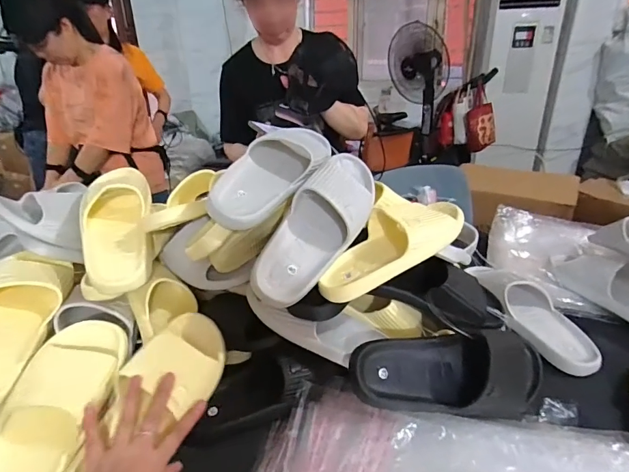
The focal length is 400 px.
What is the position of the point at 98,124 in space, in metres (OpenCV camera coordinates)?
(-0.754, -0.388, 1.379)

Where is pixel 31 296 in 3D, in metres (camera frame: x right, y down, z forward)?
(-0.407, 0.087, 0.571)

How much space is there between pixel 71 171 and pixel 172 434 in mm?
1223

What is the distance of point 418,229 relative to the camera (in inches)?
21.71

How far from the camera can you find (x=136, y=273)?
0.568 m

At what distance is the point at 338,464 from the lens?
468mm

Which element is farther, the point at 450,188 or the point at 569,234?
the point at 450,188

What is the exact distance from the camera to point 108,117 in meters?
1.374

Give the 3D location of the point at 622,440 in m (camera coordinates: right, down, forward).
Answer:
(0.376, 0.250, 0.486)

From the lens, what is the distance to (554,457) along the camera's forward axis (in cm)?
46.2

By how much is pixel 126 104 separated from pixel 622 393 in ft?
5.041

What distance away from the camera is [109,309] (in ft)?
1.913

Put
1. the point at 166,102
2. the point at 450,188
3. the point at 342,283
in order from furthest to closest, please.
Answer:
the point at 166,102, the point at 450,188, the point at 342,283

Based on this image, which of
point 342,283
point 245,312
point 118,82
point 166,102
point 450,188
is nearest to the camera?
point 342,283

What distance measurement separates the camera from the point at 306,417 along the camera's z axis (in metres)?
0.536

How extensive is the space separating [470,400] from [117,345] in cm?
46.3

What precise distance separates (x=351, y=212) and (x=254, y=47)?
83.8cm

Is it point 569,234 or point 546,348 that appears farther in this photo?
point 569,234

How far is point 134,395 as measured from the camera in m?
0.471

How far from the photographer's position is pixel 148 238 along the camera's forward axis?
594 mm

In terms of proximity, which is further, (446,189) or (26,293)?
(446,189)

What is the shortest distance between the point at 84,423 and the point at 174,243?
29.0 centimetres

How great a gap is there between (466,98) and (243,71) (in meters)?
1.884
